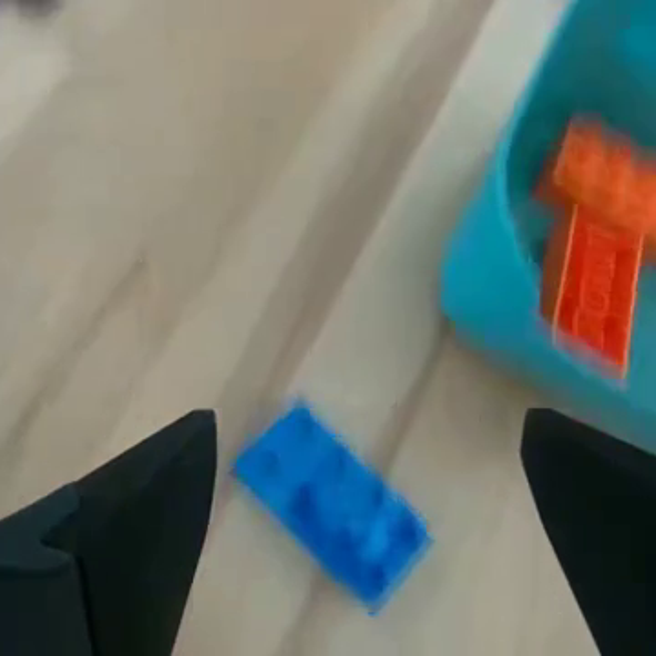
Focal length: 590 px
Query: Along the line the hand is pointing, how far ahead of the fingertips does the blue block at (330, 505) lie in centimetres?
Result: ~5.6 centimeters
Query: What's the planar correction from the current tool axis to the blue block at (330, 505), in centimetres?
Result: 0.5 centimeters to the left / 6.0 centimeters down
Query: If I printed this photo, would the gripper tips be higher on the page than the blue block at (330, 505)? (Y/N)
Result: Y
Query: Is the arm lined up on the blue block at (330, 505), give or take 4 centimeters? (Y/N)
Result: N
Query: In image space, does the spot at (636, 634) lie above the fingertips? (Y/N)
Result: N
